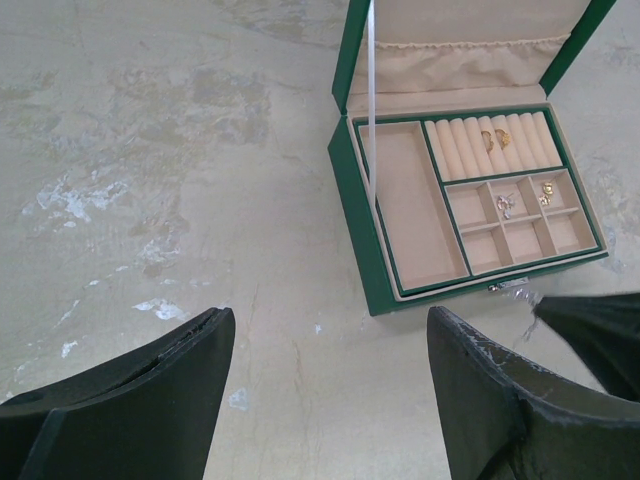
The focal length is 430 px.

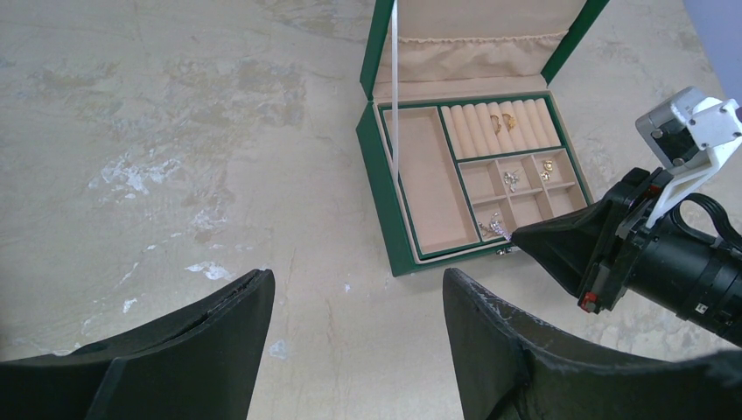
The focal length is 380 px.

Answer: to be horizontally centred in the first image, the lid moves left.
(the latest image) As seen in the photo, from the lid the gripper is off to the left.
